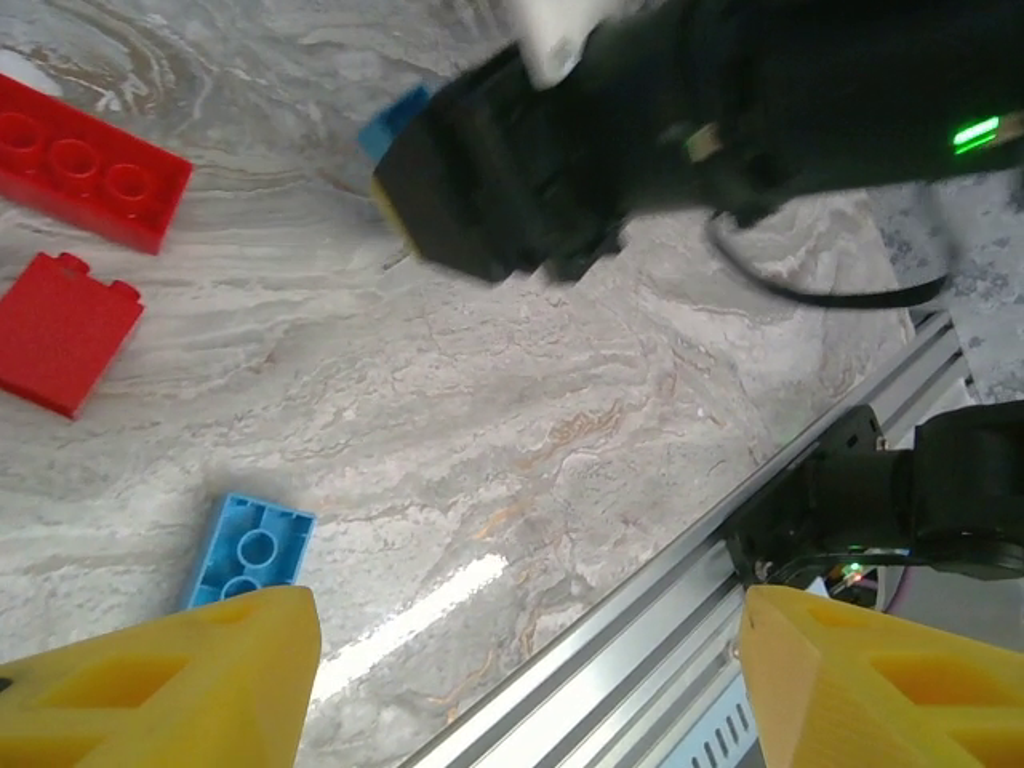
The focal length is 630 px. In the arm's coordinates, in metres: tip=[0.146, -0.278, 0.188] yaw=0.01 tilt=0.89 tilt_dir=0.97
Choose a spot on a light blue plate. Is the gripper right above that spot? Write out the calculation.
Light blue plate: at (250, 552)
Where the gripper would land: (273, 575)
Error right in the picture ≈ -0.008 m
Error up in the picture ≈ 0.008 m
Picture right, in the arm's axes = (cos(yaw), sin(yaw)) = (cos(0.01), sin(0.01)) = (1.000, 0.010)
Picture up, in the arm's axes = (-sin(yaw), cos(yaw)) = (-0.010, 1.000)
Move = error right · picture right + error up · picture up = -0.008 · (1.000, 0.010) + 0.008 · (-0.010, 1.000) = (-0.008, 0.008) m
New position = tip + move = (0.146, -0.278) + (-0.008, 0.008) = (0.138, -0.270) m
Distance to move = √((-0.008)² + 0.008²) = 0.011 m
Lined up (within 0.02 m)? 0.011 < 0.02, so yes
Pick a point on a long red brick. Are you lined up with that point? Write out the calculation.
Long red brick: at (90, 160)
Where the gripper would land: (273, 575)
Error right in the picture ≈ -0.072 m
Error up in the picture ≈ 0.134 m
Picture right, in the arm's axes = (cos(yaw), sin(yaw)) = (cos(0.01), sin(0.01)) = (1.000, 0.010)
Picture up, in the arm's axes = (-sin(yaw), cos(yaw)) = (-0.010, 1.000)
Move = error right · picture right + error up · picture up = -0.072 · (1.000, 0.010) + 0.134 · (-0.010, 1.000) = (-0.073, 0.133) m
New position = tip + move = (0.146, -0.278) + (-0.073, 0.133) = (0.073, -0.145) m
Distance to move = √((-0.073)² + 0.133²) = 0.152 m
Lined up (within 0.02 m)? 0.152 ≥ 0.02, so no
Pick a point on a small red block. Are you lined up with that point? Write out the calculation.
Small red block: at (64, 328)
Where the gripper would land: (273, 575)
Error right in the picture ≈ -0.070 m
Error up in the picture ≈ 0.073 m
Picture right, in the arm's axes = (cos(yaw), sin(yaw)) = (cos(0.01), sin(0.01)) = (1.000, 0.010)
Picture up, in the arm's axes = (-sin(yaw), cos(yaw)) = (-0.010, 1.000)
Move = error right · picture right + error up · picture up = -0.070 · (1.000, 0.010) + 0.073 · (-0.010, 1.000) = (-0.071, 0.072) m
New position = tip + move = (0.146, -0.278) + (-0.071, 0.072) = (0.075, -0.206) m
Distance to move = √((-0.071)² + 0.072²) = 0.101 m
Lined up (within 0.02 m)? 0.101 ≥ 0.02, so no
